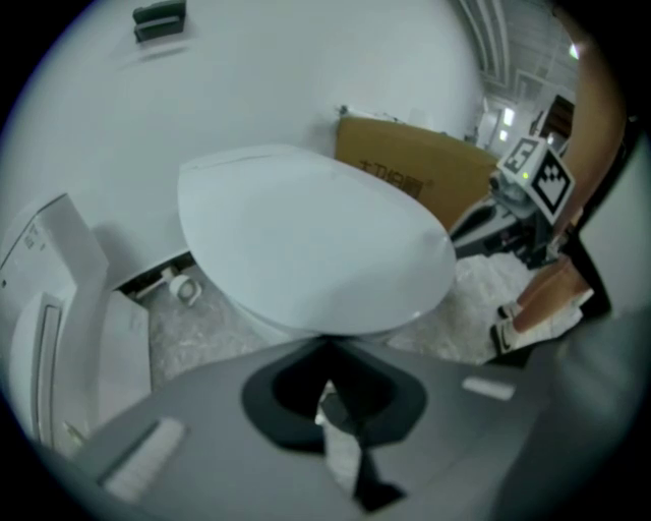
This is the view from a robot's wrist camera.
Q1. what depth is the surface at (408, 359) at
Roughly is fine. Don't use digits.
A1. sixty-five millimetres

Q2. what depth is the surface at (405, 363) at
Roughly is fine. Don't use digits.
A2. sixty-one millimetres

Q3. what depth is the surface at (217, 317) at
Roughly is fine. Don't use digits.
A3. five hundred twenty millimetres

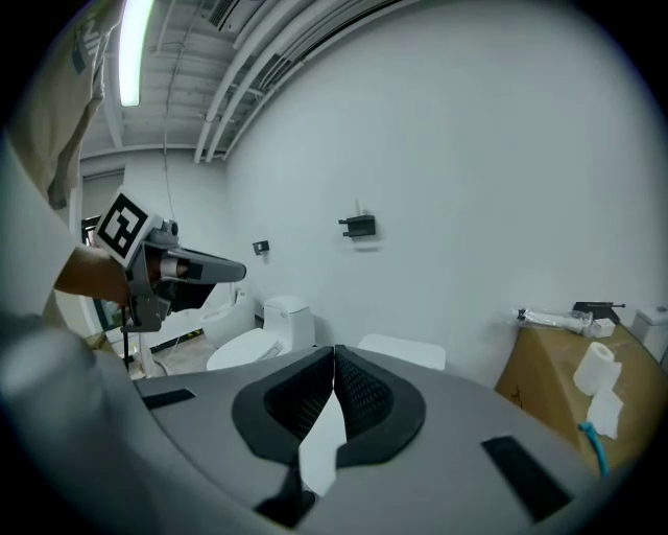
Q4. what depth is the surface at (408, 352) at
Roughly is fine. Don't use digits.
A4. six hundred seven millimetres

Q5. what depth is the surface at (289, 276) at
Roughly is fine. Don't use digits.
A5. one thousand three hundred sixty-one millimetres

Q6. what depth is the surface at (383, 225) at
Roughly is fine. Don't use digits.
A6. seven hundred fifty-one millimetres

